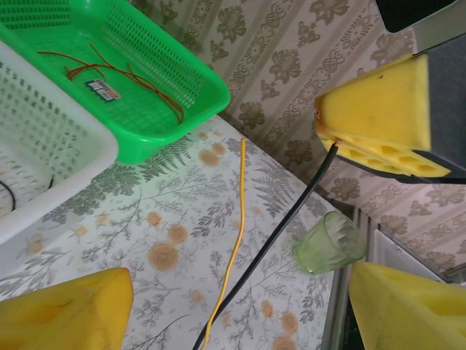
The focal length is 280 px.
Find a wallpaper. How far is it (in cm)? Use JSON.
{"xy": [279, 52], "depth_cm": 57.0}
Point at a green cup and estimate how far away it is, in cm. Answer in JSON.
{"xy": [338, 253], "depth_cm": 40.4}
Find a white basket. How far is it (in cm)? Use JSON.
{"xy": [51, 138], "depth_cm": 33.3}
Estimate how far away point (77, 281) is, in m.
0.08
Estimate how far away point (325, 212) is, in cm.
60.2
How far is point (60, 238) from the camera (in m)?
0.32
